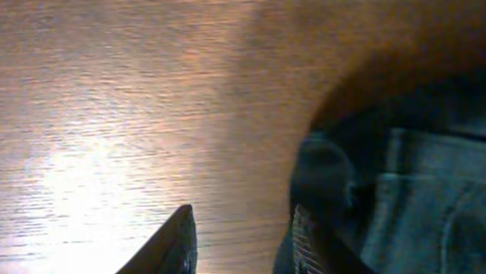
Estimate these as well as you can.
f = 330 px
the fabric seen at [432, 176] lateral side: right
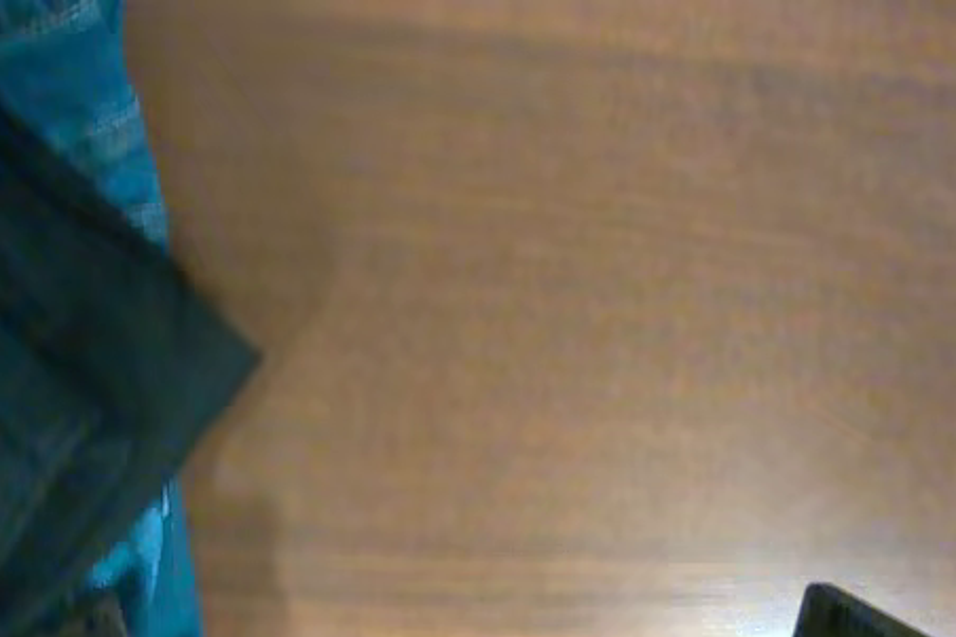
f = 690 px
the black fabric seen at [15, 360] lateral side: left
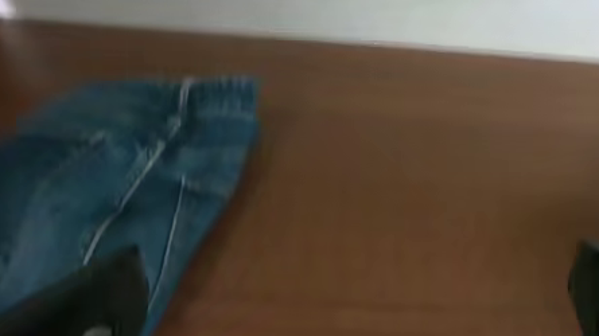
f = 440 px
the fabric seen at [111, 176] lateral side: left
